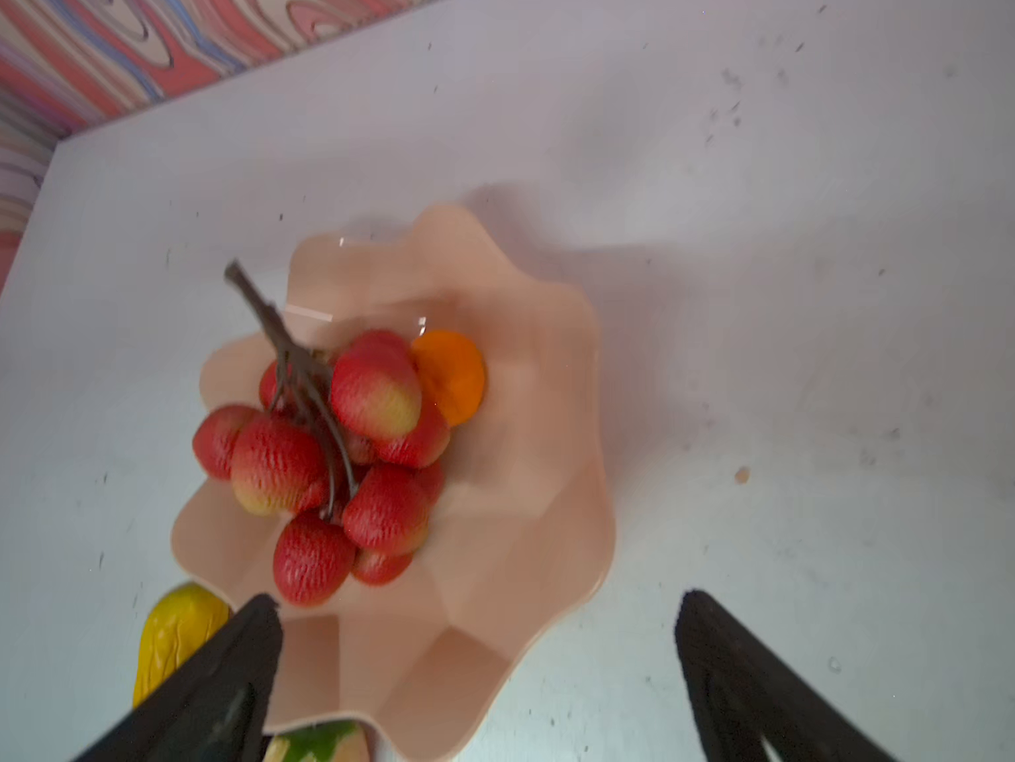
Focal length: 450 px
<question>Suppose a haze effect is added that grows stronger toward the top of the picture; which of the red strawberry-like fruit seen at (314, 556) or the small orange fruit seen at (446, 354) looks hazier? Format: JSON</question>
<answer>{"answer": "the small orange fruit"}</answer>
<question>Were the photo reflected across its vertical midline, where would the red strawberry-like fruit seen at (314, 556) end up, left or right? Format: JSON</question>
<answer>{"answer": "right"}</answer>
